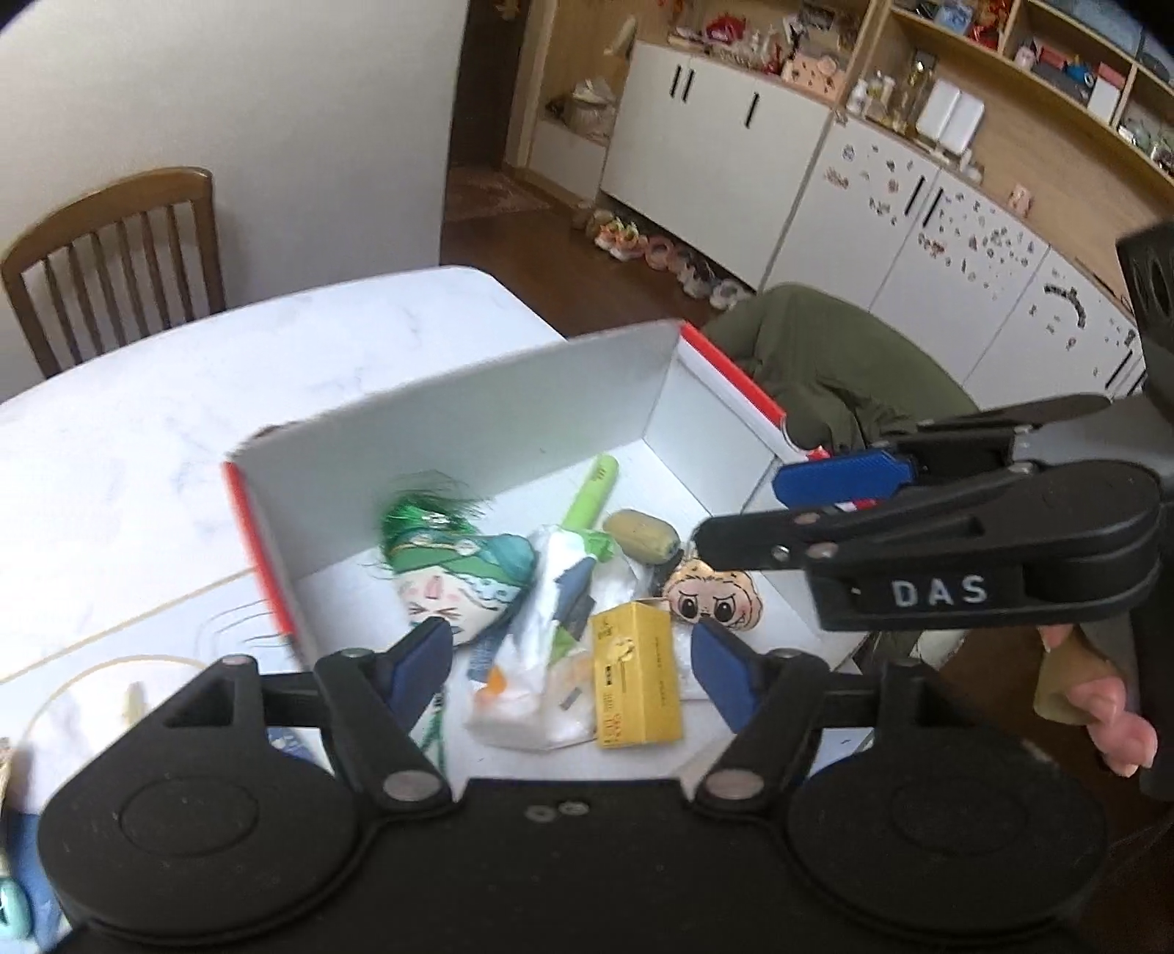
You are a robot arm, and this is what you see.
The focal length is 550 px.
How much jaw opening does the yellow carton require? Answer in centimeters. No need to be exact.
Side to side, the width of the yellow carton is about 4 cm.
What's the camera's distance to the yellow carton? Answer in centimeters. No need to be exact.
The distance between the lens and the yellow carton is 25 cm.
